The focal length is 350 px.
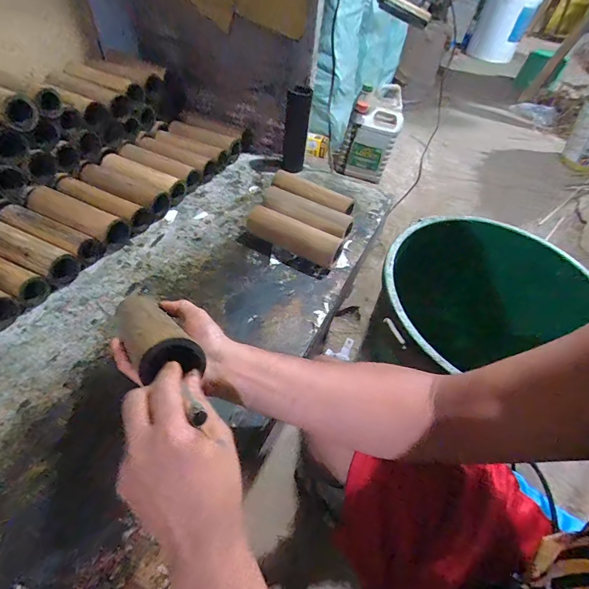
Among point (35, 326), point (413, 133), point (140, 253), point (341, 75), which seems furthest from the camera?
point (413, 133)

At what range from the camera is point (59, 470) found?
14.85 inches

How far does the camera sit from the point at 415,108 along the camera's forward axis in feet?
5.649

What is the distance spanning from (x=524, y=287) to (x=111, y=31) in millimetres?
1147

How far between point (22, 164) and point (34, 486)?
0.518m

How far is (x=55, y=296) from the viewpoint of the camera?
0.543m

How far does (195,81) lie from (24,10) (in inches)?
13.28

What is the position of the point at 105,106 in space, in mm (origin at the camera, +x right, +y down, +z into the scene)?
(-368, -366, 690)

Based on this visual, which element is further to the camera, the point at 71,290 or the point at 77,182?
the point at 77,182

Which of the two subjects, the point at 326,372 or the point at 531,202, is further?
the point at 531,202

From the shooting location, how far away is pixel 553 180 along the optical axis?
1381mm

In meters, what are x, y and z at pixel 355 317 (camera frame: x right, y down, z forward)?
(0.207, 0.079, 1.201)

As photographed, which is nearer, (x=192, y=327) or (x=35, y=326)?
(x=192, y=327)

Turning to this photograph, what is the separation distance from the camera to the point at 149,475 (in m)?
0.232

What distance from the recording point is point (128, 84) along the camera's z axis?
72.9 cm

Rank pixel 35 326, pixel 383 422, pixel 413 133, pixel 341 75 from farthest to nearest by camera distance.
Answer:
pixel 413 133 > pixel 341 75 > pixel 35 326 > pixel 383 422

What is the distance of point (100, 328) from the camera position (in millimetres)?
508

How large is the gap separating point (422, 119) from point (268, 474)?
5.552ft

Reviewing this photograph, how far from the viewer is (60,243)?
556 mm

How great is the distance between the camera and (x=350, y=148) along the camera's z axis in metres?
1.200

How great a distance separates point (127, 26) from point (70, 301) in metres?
0.684

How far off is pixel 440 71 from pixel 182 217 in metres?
2.319

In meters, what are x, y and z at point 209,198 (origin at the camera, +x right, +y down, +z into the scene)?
(-0.180, -0.205, 0.751)
